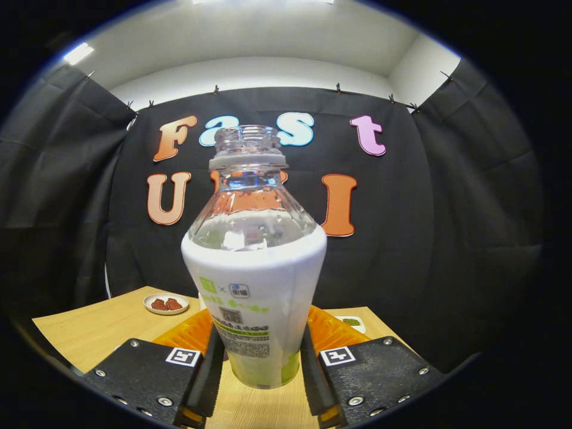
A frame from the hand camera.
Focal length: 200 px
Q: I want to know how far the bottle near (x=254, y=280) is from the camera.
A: About 6 centimetres
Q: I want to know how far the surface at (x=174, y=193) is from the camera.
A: About 86 centimetres
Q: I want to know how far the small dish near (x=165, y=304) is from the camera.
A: About 60 centimetres
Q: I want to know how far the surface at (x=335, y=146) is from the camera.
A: About 88 centimetres
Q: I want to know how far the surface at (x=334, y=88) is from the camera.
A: About 103 centimetres
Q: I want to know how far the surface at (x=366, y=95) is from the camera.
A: About 98 centimetres
